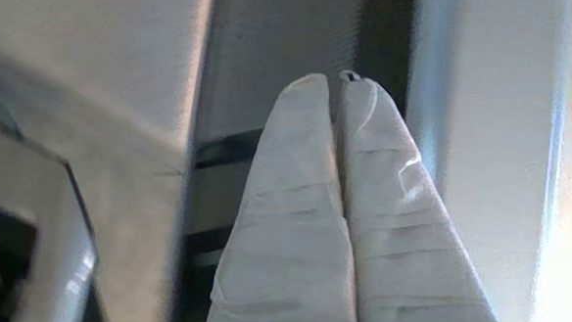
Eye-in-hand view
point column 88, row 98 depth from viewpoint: 36.9cm
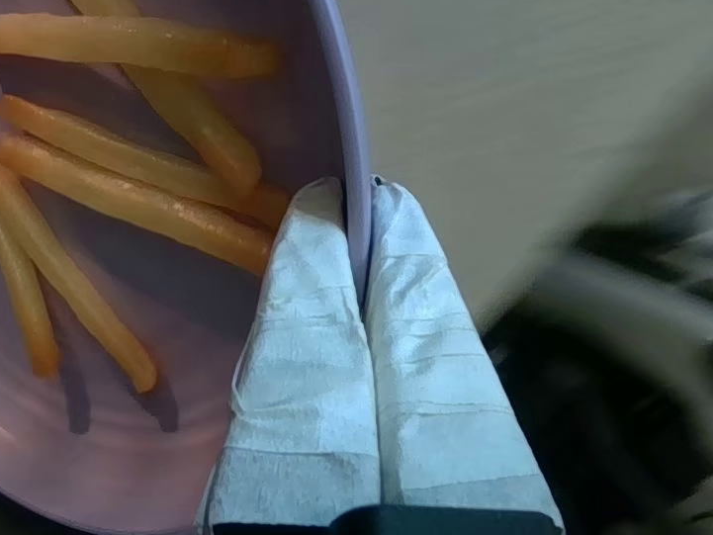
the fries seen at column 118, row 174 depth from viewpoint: 15.0cm
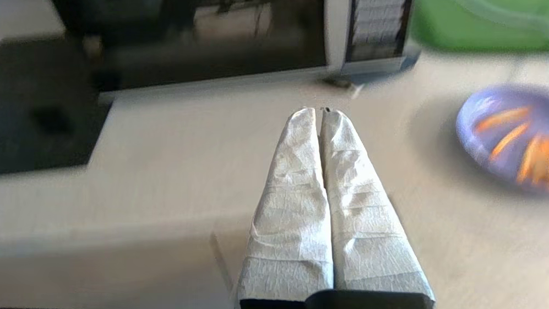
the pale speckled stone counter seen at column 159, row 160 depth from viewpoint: 49.6cm
